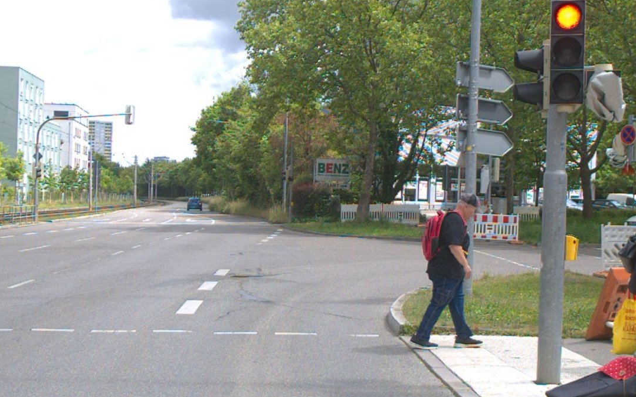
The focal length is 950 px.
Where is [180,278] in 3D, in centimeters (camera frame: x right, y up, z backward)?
(-253, -140, -1736)

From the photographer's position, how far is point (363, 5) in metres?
42.2

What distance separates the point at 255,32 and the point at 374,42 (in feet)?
19.5

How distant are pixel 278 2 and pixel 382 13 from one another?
241 inches

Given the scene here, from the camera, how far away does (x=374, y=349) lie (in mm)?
9959

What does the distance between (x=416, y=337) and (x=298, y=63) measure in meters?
33.2

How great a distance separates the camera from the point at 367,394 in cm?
769

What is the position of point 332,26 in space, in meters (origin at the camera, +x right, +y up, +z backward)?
(0.65, 7.26, -42.29)

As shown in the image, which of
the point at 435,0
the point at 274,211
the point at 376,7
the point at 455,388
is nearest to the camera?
the point at 455,388

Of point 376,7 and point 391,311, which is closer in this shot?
point 391,311

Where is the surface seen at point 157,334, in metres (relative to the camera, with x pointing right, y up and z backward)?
(-1.81, -1.46, -10.68)

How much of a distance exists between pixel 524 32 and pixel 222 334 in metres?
33.4

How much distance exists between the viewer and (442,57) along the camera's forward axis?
43.6 m

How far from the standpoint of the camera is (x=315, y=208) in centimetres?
5468

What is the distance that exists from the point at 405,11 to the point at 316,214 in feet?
45.6

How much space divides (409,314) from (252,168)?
62.8 metres

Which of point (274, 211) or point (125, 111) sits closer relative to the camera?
point (125, 111)

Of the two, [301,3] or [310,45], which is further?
[301,3]

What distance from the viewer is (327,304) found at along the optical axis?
13.8 metres

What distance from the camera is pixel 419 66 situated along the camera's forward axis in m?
39.5

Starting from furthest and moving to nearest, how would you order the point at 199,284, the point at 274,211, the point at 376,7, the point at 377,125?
1. the point at 274,211
2. the point at 377,125
3. the point at 376,7
4. the point at 199,284

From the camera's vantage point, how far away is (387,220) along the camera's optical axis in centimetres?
4593

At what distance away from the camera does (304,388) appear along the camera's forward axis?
789 centimetres
